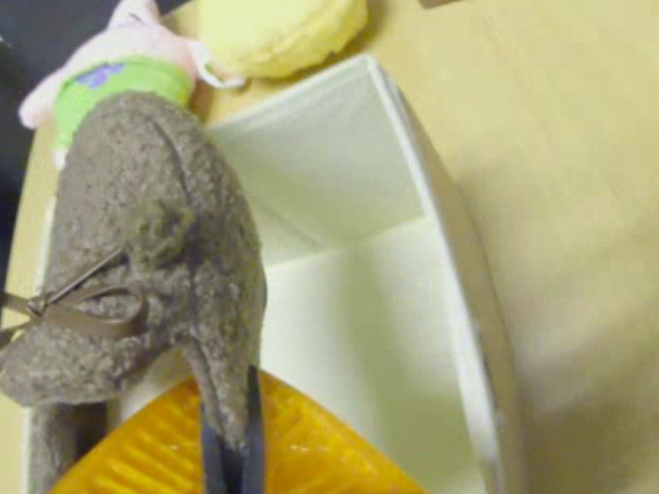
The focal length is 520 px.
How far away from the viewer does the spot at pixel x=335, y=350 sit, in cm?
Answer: Roughly 34.1 centimeters.
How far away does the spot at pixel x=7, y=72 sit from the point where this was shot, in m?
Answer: Roughly 0.734 meters.
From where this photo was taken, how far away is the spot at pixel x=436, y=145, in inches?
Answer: Roughly 15.1 inches.
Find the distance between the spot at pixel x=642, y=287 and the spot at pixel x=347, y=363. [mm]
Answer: Roughly 198 millimeters.
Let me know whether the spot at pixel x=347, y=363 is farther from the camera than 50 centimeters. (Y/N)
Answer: N.
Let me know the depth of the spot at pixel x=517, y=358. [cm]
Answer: Roughly 31.4 centimeters.
